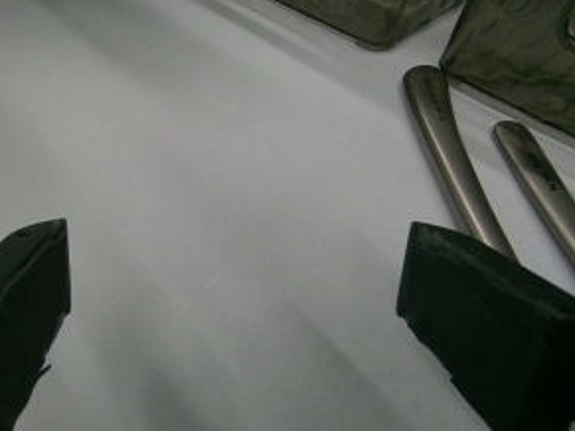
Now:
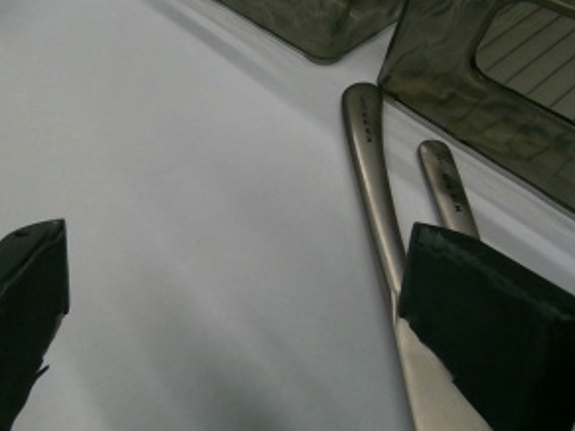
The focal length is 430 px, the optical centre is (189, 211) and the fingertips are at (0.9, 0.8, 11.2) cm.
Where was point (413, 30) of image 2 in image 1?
[487, 6]
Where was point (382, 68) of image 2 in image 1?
[446, 49]
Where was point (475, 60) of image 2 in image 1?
[568, 25]
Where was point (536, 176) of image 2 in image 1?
out of view
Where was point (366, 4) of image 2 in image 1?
out of view
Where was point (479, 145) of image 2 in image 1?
[562, 124]
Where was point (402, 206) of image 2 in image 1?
[486, 184]
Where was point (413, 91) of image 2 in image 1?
[482, 72]
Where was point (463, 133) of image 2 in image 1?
[542, 113]
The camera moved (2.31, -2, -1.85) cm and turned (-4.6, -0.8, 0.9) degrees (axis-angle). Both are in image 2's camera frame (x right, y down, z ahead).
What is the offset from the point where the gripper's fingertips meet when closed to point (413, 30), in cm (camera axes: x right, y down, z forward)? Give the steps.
In image 1: (487, 6)
Lens distortion: small
With the camera's turn undone = (487, 6) rotated by (4.6, 0.8, -0.9) degrees = (506, -46)
Shift in x = 506 − 413 = 93 px
Pixels from centre = 506 − 189 = 317 px
Depth = (focal length × move right − pixels from centre × move ahead) / shift = (430 × 2.31 − 317 × (-1.85)) / 93 = (993.3 − (-586.45)) / 93 = 1579.75 / 93 = 17.0 cm
Right of the camera = (x − centre x) × depth / focal length = (413 − 189) × 17.0 / 430 = 8.9 cm
Down from the camera = (y − centre y) × depth / focal length = (30 − 211) × 17.0 / 430 = -7.2 cm
Offset = (right, down, depth) − fingertips = (8.9, -7.2, 17.0) − (0.9, 0.8, 11.2) = (8.0, -8.0, 5.8) cm
Is that point where the fingertips would close? no
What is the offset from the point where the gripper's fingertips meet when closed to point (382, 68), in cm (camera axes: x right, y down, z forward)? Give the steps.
In image 1: (446, 49)
Lens distortion: small
With the camera's turn undone = (446, 49) rotated by (4.6, 0.8, -0.9) degrees = (460, 2)
Shift in x = 460 − 382 = 78 px
Pixels from centre = 460 − 189 = 271 px
Depth = (focal length × move right − pixels from centre × move ahead) / shift = (430 × 2.31 − 271 × (-1.85)) / 78 = (993.3 − (-501.35)) / 78 = 1494.65 / 78 = 19.2 cm
Right of the camera = (x − centre x) × depth / focal length = (382 − 189) × 19.2 / 430 = 8.6 cm
Down from the camera = (y − centre y) × depth / focal length = (68 − 211) × 19.2 / 430 = -6.4 cm
Offset = (right, down, depth) − fingertips = (8.6, -6.4, 19.2) − (0.9, 0.8, 11.2) = (7.7, -7.2, 8.0) cm
Is that point where the fingertips would close? no
